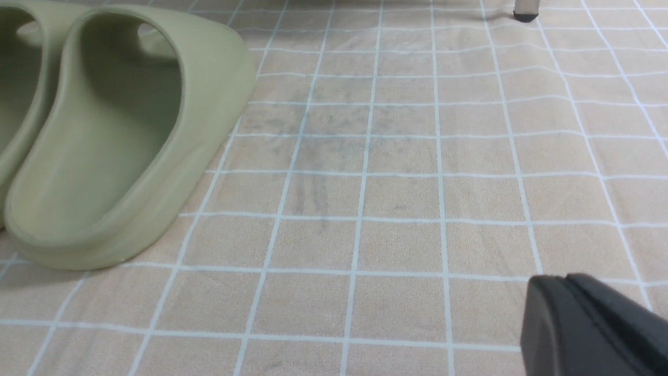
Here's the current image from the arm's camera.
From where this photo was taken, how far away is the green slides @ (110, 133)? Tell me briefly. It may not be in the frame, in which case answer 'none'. Somewhere near 14 inches.
